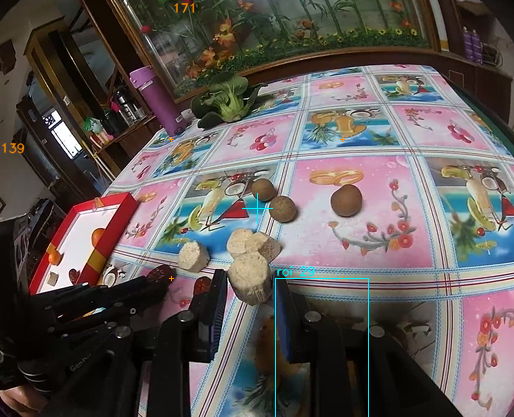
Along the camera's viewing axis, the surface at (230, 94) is 0.363 m out.
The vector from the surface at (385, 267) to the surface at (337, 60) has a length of 1.156 m.
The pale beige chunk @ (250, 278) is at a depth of 0.110 m.
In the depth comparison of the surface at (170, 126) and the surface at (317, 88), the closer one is the surface at (317, 88).
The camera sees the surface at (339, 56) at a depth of 0.839 m.
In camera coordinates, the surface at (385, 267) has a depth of 0.119 m.
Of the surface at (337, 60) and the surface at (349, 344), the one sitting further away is the surface at (337, 60).
